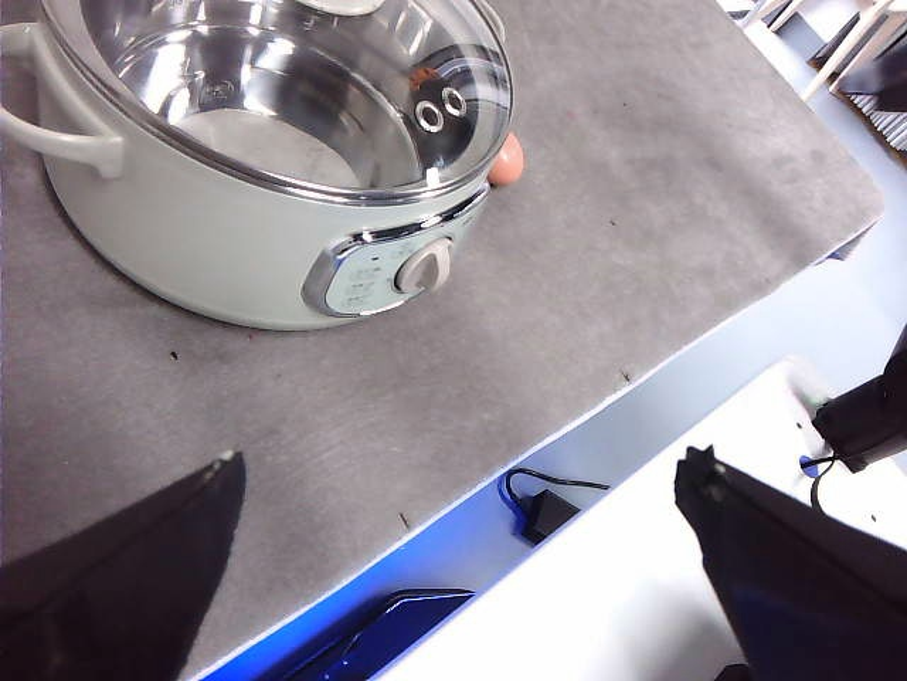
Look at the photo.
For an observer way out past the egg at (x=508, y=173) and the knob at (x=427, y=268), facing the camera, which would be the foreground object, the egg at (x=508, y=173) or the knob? the egg
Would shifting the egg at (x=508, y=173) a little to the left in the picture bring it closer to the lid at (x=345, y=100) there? yes
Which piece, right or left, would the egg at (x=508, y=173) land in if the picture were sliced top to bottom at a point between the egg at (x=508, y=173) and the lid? right
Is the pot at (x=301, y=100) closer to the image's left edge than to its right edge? yes
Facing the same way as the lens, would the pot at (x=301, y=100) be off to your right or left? left
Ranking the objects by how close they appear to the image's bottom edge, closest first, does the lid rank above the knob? no
